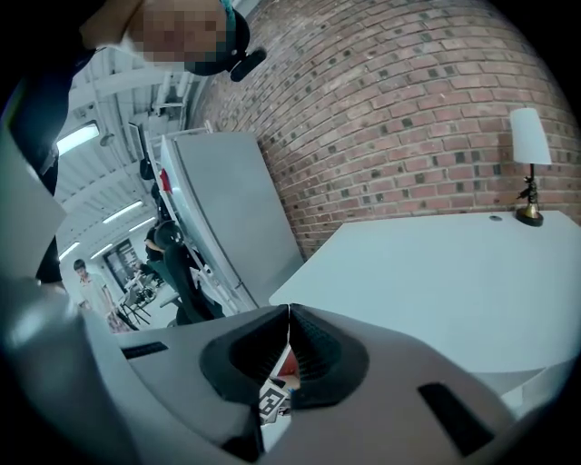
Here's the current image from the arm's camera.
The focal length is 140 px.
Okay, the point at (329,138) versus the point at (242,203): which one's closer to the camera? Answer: Of the point at (242,203) and the point at (329,138), the one nearer the lens is the point at (329,138).
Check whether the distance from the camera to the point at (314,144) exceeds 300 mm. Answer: yep
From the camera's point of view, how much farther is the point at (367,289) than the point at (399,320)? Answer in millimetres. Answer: Measured from the camera, the point at (367,289) sits behind the point at (399,320) by 106 mm.
